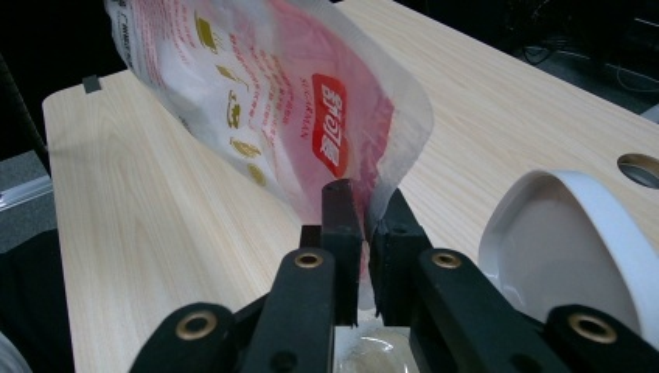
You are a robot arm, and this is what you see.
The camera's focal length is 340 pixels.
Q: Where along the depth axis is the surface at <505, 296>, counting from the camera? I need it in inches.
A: 5.9 inches
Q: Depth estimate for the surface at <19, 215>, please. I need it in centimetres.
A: 113.4 centimetres
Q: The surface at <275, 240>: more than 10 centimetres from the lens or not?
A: yes
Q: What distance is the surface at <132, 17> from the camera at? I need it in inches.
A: 6.7 inches
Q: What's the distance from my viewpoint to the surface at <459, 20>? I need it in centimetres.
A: 148.2 centimetres
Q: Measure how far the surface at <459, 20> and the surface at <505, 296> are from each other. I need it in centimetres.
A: 162.0 centimetres
